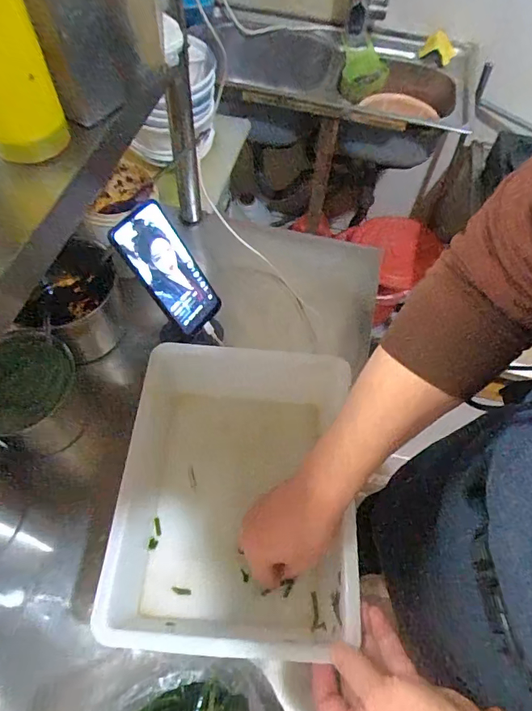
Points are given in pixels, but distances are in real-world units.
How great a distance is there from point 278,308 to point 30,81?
44.7cm

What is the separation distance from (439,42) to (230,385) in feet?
3.728

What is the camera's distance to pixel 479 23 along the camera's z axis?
1132mm

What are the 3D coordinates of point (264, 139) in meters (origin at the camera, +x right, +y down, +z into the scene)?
(-0.003, -0.558, 1.174)

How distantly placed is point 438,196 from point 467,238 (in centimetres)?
131.3

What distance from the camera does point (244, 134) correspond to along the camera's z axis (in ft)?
3.723

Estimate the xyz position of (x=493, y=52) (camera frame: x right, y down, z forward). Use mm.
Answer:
(585, -778, 1165)

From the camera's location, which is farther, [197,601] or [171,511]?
[171,511]

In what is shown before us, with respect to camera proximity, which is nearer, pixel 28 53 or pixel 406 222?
pixel 28 53

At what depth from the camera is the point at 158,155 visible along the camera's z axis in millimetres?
959

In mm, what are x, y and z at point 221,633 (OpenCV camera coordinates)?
(-45, 286, 467)

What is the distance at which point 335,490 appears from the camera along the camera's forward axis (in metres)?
0.398

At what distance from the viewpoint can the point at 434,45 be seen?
117.2 cm

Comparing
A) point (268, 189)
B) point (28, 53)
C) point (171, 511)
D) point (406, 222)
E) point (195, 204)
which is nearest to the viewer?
point (28, 53)

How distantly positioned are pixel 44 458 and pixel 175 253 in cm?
29.8

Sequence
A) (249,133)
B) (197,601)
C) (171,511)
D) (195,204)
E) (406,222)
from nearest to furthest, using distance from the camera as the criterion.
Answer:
(197,601) < (171,511) < (195,204) < (249,133) < (406,222)

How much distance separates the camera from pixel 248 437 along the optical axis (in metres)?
0.608

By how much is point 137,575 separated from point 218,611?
0.096 m

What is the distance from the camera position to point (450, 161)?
1.403 metres

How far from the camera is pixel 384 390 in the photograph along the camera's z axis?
0.382 m

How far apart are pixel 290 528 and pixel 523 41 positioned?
1413mm

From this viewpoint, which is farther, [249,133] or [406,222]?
[406,222]

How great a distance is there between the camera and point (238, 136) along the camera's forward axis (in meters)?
1.129
